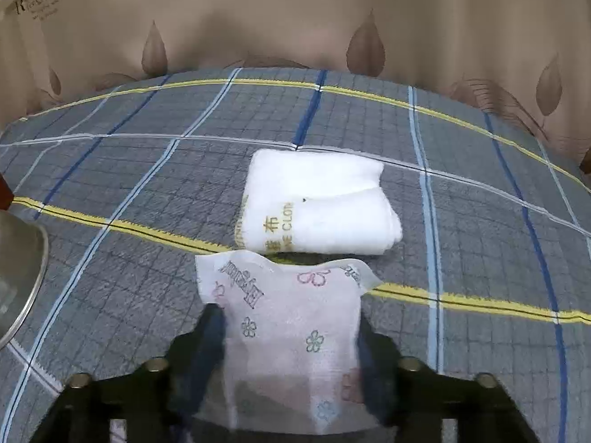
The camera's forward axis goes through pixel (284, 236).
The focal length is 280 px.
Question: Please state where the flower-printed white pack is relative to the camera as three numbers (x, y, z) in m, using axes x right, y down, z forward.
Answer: [0.002, 0.040, 0.105]

